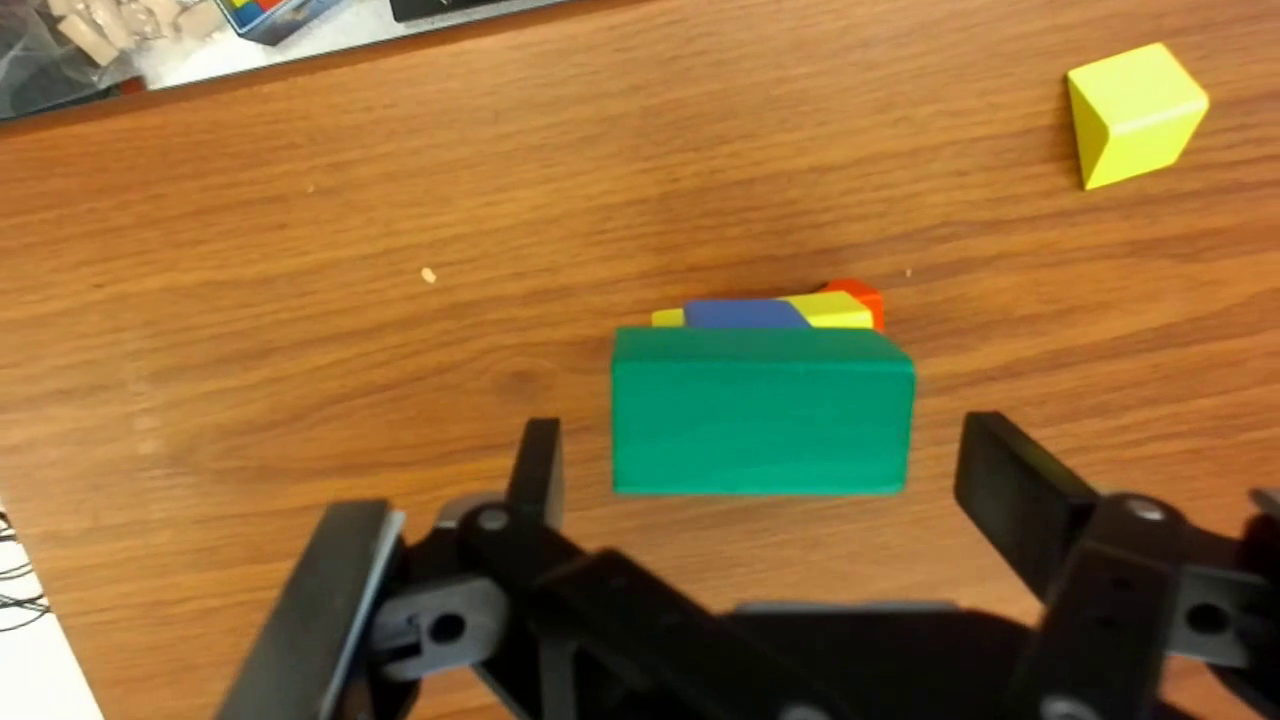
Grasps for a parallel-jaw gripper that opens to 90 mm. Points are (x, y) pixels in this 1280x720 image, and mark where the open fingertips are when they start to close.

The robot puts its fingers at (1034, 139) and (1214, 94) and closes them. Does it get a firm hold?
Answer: Yes

